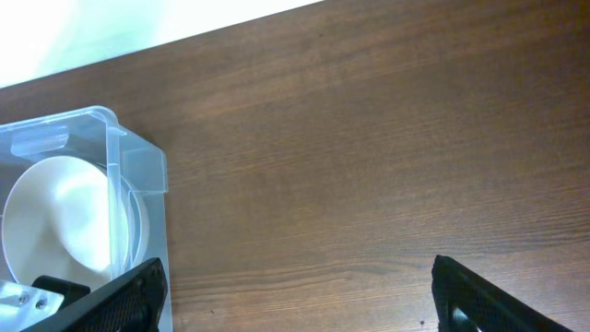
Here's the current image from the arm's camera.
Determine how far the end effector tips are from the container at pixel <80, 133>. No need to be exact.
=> The gap is 411 millimeters.
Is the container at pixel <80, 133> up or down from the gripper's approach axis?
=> Shift down.
